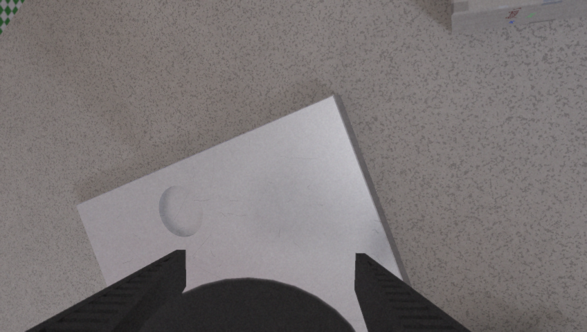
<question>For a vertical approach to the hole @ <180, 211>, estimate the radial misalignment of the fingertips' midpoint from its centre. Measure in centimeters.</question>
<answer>6.8</answer>
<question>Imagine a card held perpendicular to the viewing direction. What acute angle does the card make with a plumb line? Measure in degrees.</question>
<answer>67</answer>
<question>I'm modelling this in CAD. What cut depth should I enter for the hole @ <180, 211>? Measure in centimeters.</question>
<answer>0.3</answer>
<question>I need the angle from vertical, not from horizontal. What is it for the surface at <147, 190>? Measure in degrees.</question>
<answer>90</answer>
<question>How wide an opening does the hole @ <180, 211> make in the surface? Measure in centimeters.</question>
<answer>2.9</answer>
